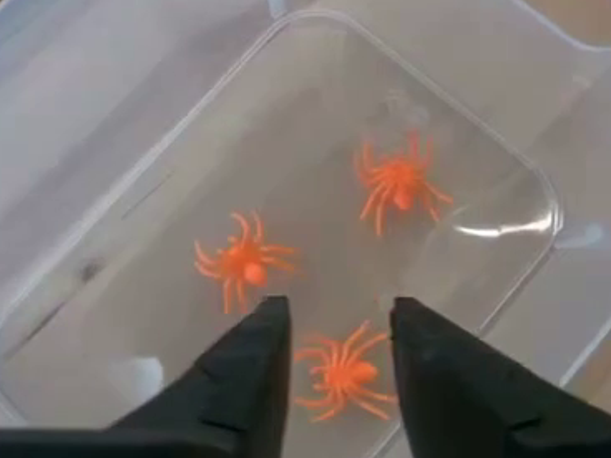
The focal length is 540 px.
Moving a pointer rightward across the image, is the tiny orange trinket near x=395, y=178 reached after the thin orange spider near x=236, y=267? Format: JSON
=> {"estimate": "yes"}
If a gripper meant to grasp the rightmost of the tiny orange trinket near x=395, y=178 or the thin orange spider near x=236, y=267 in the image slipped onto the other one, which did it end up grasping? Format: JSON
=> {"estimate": "the thin orange spider"}
